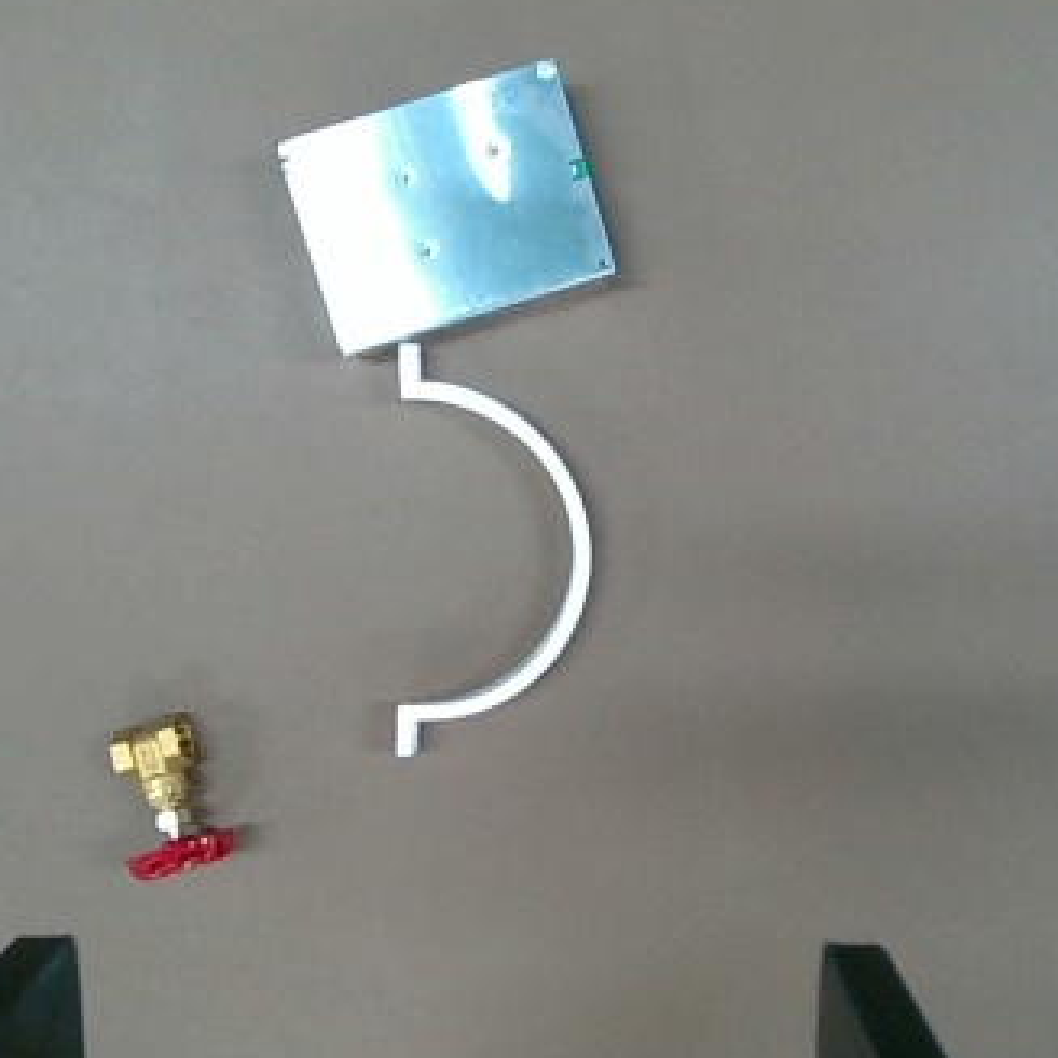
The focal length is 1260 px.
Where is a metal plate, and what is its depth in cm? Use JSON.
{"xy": [448, 202], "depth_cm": 56.3}
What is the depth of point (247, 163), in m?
0.597
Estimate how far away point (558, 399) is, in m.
0.610
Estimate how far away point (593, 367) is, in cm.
60.9
